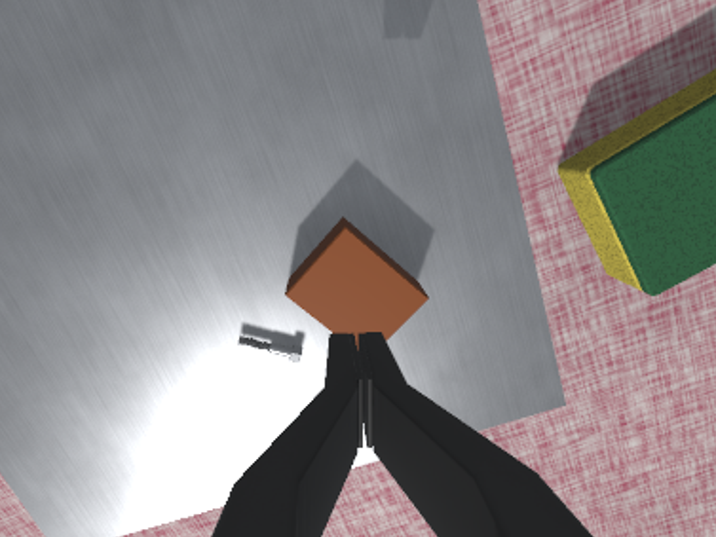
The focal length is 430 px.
The block located at 354,285 — depth? I need it in mm. Roughly is fine. Digits only. 211
The bolt located at 274,348 — depth? I need it in mm. Roughly is fine. Digits only. 239
The sponge located at 699,169 — depth? I need it in mm. Roughly is fine. Digits only. 202
